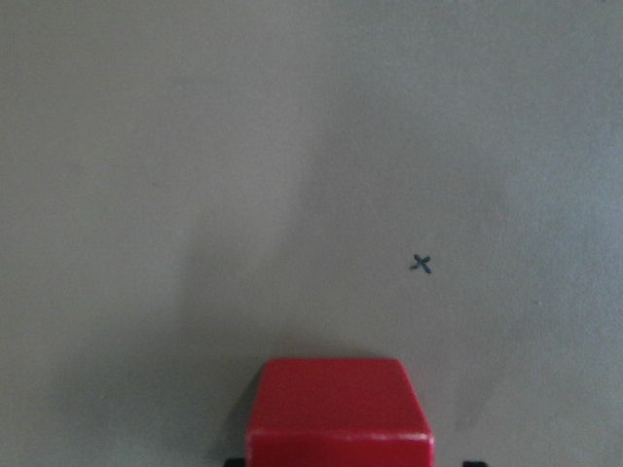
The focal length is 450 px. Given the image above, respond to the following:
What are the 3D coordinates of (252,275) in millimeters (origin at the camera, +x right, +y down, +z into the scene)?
(-22, 16, 162)

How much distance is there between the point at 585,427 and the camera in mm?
169

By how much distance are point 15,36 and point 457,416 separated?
0.206 metres

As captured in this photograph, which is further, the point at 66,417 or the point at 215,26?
the point at 66,417

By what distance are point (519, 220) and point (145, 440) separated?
161 mm

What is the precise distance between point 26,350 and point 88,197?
6.3 centimetres

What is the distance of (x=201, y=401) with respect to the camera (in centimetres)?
16.9

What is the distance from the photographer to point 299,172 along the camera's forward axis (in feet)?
0.513

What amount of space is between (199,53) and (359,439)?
12.9cm

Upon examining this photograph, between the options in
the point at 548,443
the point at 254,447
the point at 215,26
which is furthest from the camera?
the point at 548,443

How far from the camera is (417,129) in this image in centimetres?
15.4

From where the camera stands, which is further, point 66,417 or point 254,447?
point 66,417

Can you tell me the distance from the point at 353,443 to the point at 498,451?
0.278 ft

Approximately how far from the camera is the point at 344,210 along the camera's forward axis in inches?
6.22

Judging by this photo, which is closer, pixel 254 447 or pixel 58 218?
pixel 254 447

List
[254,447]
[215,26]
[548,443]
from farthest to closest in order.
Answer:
1. [548,443]
2. [215,26]
3. [254,447]

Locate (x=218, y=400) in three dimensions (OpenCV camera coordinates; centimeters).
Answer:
(-3.5, 6.3, 16.9)

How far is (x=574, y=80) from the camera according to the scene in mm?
151

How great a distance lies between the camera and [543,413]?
168mm

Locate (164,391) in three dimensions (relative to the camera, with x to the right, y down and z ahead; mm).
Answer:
(-56, 60, 169)

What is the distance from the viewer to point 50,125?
15.5 cm

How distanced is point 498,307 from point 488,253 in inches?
0.81

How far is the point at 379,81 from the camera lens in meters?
0.152
